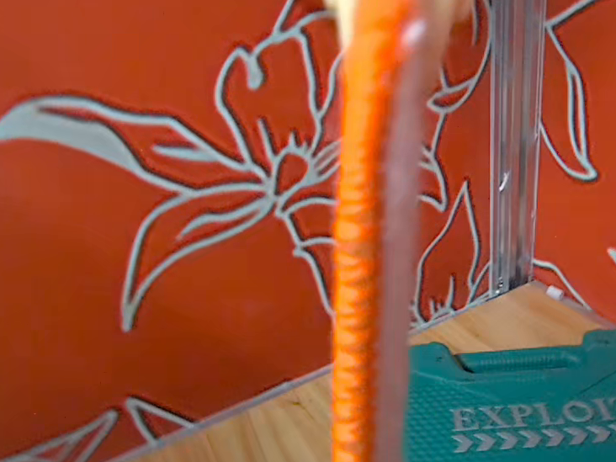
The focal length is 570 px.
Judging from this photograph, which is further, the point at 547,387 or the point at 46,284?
the point at 46,284

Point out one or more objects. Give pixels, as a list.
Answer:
- outermost red-white insole (359, 289)

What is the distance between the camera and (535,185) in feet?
1.865

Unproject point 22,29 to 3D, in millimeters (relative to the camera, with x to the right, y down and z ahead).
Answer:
(-180, -120, 388)

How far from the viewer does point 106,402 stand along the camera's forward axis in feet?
1.598

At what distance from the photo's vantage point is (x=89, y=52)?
408mm

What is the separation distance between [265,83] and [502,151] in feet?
0.843

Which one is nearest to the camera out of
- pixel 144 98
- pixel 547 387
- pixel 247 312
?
pixel 547 387

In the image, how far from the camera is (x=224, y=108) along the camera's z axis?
1.488 feet

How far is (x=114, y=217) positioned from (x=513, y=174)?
1.253 feet

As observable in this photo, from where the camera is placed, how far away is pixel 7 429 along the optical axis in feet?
1.515

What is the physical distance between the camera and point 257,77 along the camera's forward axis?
17.97 inches

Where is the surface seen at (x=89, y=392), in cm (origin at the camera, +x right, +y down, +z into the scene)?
(-17.6, 12.4, 47.9)

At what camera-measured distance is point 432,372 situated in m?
0.387

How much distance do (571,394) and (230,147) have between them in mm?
305

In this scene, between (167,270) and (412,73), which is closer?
(412,73)

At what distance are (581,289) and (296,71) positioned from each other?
343 mm

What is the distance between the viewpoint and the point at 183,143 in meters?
0.450
